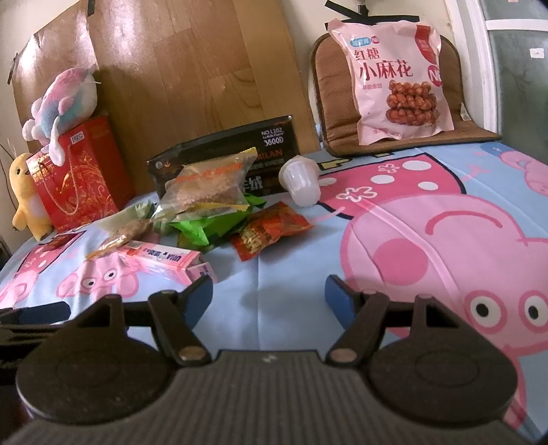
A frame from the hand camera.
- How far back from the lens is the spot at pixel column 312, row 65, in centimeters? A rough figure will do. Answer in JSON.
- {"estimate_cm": 41}
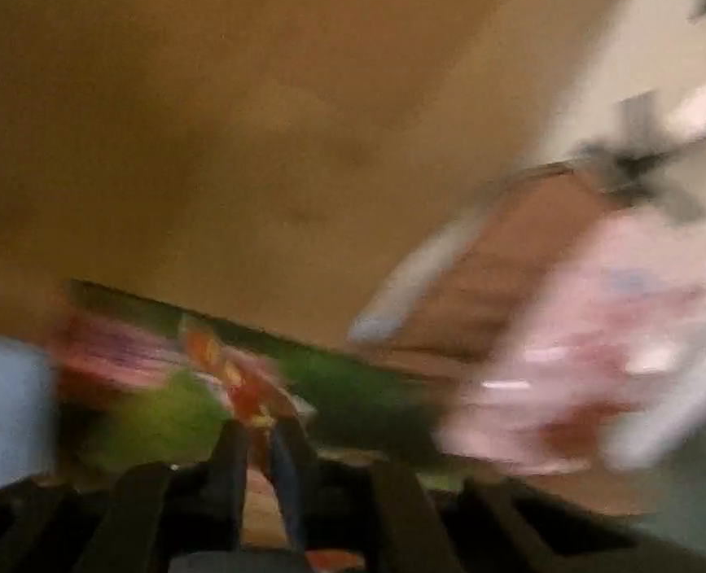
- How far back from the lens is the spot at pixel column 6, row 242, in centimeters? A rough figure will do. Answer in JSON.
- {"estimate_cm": 29}
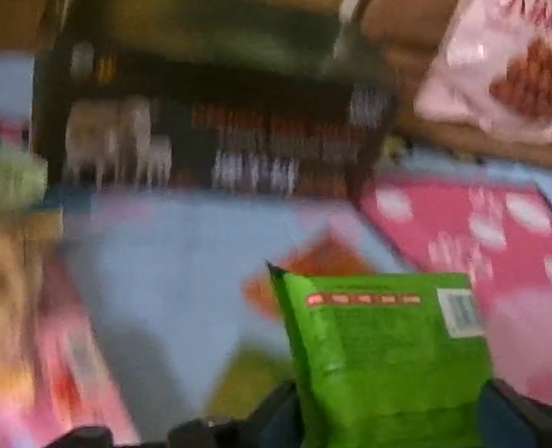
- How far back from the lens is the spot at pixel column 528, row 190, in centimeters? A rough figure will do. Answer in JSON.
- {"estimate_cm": 44}
